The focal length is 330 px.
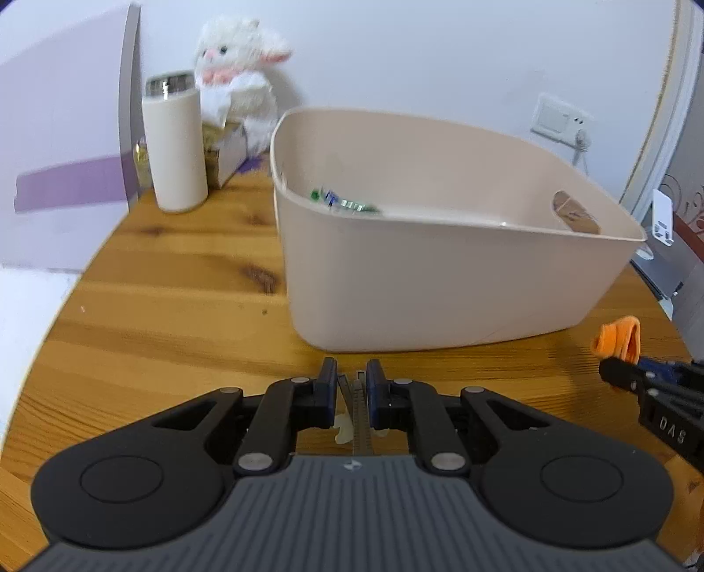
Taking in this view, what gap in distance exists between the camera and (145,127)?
263 millimetres

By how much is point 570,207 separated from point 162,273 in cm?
41.3

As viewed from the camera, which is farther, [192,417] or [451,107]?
[451,107]

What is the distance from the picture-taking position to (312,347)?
8.98 inches

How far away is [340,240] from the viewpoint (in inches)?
5.46

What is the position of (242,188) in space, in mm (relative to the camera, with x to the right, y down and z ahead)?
(-139, -124, 383)

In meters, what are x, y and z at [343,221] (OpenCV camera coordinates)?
(-0.004, -0.027, 0.131)

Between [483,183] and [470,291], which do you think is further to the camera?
[483,183]

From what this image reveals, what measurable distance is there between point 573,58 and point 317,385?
0.766 m

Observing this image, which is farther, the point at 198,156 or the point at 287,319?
the point at 198,156

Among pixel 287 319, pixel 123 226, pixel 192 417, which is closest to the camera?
pixel 192 417

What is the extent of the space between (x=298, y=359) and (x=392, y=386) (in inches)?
4.92

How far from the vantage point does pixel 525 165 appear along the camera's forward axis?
1.078 feet

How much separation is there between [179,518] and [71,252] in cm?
78.8

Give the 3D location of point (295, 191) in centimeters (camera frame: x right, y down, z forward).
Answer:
(-5.4, -9.1, 30.0)

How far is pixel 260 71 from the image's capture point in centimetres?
41.1

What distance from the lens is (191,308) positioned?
0.239m

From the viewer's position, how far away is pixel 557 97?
0.504 metres

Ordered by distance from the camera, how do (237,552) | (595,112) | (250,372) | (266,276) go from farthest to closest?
(595,112), (266,276), (250,372), (237,552)

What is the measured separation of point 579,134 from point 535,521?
80.1cm

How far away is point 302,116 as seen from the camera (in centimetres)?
26.3

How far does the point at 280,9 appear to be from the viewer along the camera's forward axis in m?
0.393

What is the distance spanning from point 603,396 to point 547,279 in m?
0.146
